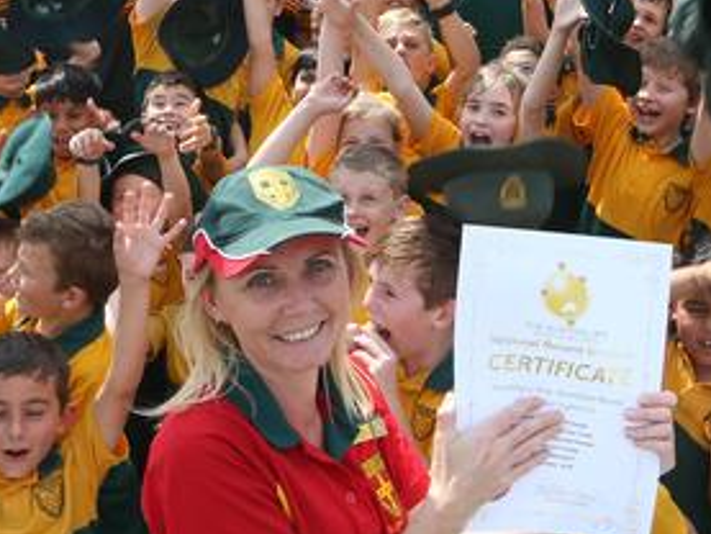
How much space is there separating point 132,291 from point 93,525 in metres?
0.69

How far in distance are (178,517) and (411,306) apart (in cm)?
135

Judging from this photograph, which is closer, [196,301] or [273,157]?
[196,301]

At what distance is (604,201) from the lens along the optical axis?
4.44m

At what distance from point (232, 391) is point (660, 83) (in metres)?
2.87

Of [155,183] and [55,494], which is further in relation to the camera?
[155,183]

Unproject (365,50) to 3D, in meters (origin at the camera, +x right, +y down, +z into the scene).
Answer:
(0.04, -0.76, 4.65)

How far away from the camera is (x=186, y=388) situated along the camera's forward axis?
1.89 m

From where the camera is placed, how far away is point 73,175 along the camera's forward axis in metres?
4.73

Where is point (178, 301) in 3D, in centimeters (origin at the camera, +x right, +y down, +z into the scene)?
(-56, 11, 413)

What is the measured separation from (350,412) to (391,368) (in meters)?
0.47

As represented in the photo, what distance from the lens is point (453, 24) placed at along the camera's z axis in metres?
5.35

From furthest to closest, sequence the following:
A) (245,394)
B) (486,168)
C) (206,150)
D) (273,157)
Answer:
(206,150) > (273,157) > (486,168) > (245,394)

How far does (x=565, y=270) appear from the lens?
1.86m

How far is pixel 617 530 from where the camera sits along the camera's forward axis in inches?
74.4

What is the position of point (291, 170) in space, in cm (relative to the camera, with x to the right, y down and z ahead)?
(-10, -15, 201)

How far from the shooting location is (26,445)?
316cm

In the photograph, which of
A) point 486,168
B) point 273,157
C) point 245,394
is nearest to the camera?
point 245,394

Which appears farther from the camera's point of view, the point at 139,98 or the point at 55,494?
the point at 139,98

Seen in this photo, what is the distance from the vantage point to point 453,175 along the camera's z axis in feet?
9.71

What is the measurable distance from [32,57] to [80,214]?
3.68 feet

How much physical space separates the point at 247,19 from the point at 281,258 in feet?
10.9

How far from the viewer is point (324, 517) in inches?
74.9
